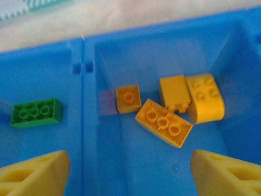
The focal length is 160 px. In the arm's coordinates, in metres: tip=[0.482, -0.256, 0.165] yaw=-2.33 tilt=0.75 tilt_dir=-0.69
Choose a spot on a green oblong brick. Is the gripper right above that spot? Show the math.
Green oblong brick: pixel (35, 113)
Going straight down, the gripper lands at: (135, 152)
Error right in the picture: about -0.137 m
Error up in the picture: about 0.051 m
Picture right, in the arm's axes = (cos(yaw), sin(yaw)) = (cos(-2.33), sin(-2.33)) = (-0.688, -0.725)
Picture up, in the arm's axes = (-sin(yaw), cos(yaw)) = (0.725, -0.688)
Move = error right * picture right + error up * picture up = -0.137 * (-0.688, -0.725) + 0.051 * (0.725, -0.688) = (0.131, 0.064) m
Goal = tip + move = (0.482, -0.256) + (0.131, 0.064) = (0.613, -0.192) m
Distance to move = sqrt(0.131^2 + 0.064^2) = 0.146 m
Lined up (within 0.02 m)? 0.146 >= 0.02, so no
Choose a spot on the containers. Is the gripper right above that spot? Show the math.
Containers: pixel (83, 81)
Going straight down, the gripper lands at: (135, 152)
Error right in the picture: about -0.039 m
Error up in the picture: about 0.058 m
Picture right, in the arm's axes = (cos(yaw), sin(yaw)) = (cos(-2.33), sin(-2.33)) = (-0.688, -0.725)
Picture up, in the arm's axes = (-sin(yaw), cos(yaw)) = (0.725, -0.688)
Move = error right * picture right + error up * picture up = -0.039 * (-0.688, -0.725) + 0.058 * (0.725, -0.688) = (0.069, -0.012) m
Goal = tip + move = (0.482, -0.256) + (0.069, -0.012) = (0.551, -0.268) m
Distance to move = sqrt(0.069^2 + (-0.012)^2) = 0.070 m
Lined up (within 0.02 m)? 0.070 >= 0.02, so no
